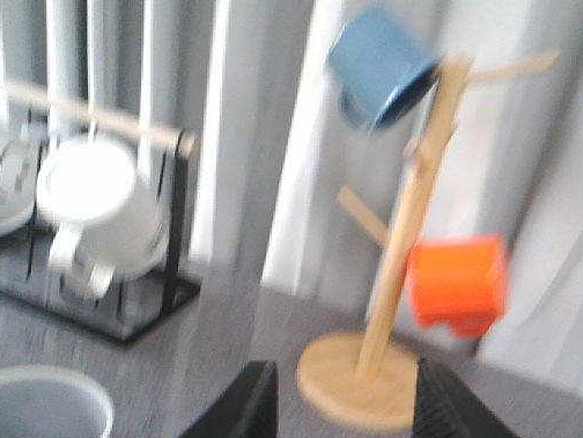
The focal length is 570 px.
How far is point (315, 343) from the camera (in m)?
0.573
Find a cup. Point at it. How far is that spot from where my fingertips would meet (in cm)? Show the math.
Where the fingertips would meet: at (358, 421), depth ≈ 11.7 cm
Cup: at (383, 66), depth ≈ 43.5 cm
Ahead = object depth − fingertip depth = 43.5 − 11.7 = 31.8 cm
Right of the fingertips ≈ 2.7 cm
Down from the fingertips ≈ -18.2 cm
Total distance = √(ahead² + right² + down²) = √(31.8² + 2.7² + (-18.2)²) = 36.7 cm
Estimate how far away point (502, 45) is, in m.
0.528
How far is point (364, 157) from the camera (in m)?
0.645
